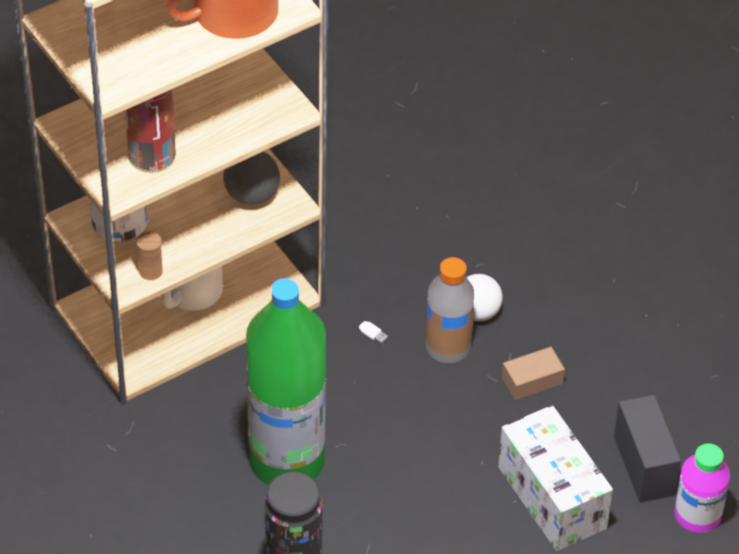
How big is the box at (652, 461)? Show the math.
Actual size ~ 11.9 cm
Edges: (628, 400), (666, 496)
Size in the image = sqrt((666 - 628)**2 + (496 - 400)**2) = 103 px
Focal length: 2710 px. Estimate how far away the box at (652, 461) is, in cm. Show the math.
Depth = focal length * actual size / size in the image = 2710 * 11.9 / 103 = 313.1 cm
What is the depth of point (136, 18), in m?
2.915
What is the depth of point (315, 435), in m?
3.072
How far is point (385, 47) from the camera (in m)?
3.587
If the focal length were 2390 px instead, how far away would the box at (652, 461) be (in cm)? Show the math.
Depth = focal length * actual size / size in the image = 2390 * 11.9 / 103 = 276.1 cm
